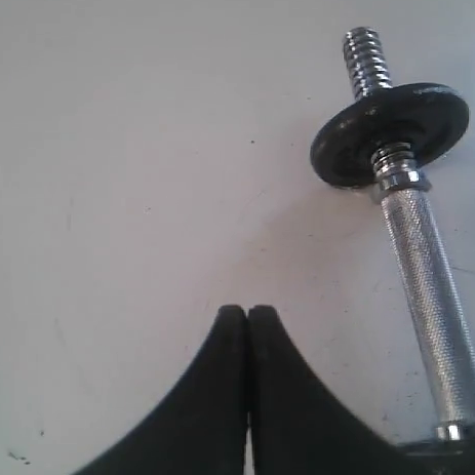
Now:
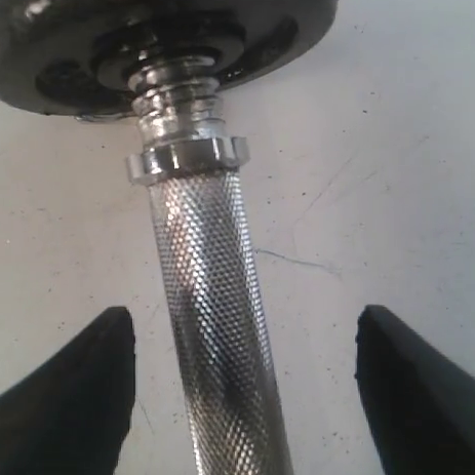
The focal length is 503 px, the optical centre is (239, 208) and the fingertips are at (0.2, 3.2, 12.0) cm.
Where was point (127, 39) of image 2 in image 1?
[371, 137]
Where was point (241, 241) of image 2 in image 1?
[431, 220]
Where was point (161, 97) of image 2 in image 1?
[387, 160]
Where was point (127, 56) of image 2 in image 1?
[371, 145]
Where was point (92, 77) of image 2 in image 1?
[353, 160]
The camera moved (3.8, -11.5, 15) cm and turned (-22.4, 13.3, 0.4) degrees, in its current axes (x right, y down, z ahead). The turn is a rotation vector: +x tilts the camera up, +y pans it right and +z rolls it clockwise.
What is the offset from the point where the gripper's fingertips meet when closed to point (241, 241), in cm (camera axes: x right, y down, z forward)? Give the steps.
In image 1: (431, 220)
Lens distortion: small
With the camera's turn undone = (431, 220) rotated by (22.4, -13.3, -0.4) degrees = (313, 18)
Parallax in y = 18 - 241 = -223 px
Pixels from centre = 18 - 208 = -190 px
Depth = (focal length × move down - pixels from centre × move ahead) / parallax = (503 × (-11.5) - (-190) × 15) / (-223) = (-5784.5 - (-2850)) / (-223) = -2934.5 / (-223) = 13.2 cm
Right of the camera = (x - centre x) × depth / focal length = (241 - 239) × 13.2 / 503 = 0.1 cm
Down from the camera = (y - centre y) × depth / focal length = (241 - 208) × 13.2 / 503 = 0.9 cm
Offset = (right, down, depth) - fingertips = (0.1, 0.9, 13.2) - (0.2, 3.2, 12.0) = (-0.1, -2.3, 1.2) cm
Between the fingers? no
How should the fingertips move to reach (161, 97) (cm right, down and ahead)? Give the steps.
In image 1: (387, 160)
Lens distortion: small
With the camera's turn undone = (387, 160) rotated by (22.4, -13.3, -0.4) degrees = (274, -52)
Parallax in y = -52 - 97 = -149 px
Pixels from centre = -52 - 208 = -260 px
Depth = (focal length × move down - pixels from centre × move ahead) / parallax = (503 × (-11.5) - (-260) × 15) / (-149) = (-5784.5 - (-3900)) / (-149) = -1884.5 / (-149) = 12.6 cm
Right of the camera = (x - centre x) × depth / focal length = (161 - 239) × 12.6 / 503 = -2.0 cm
Down from the camera = (y - centre y) × depth / focal length = (97 - 208) × 12.6 / 503 = -2.8 cm
Offset = (right, down, depth) - fingertips = (-2.0, -2.8, 12.6) - (0.2, 3.2, 12.0) = (-2.2, -6.0, 0.6) cm
Between the fingers? no
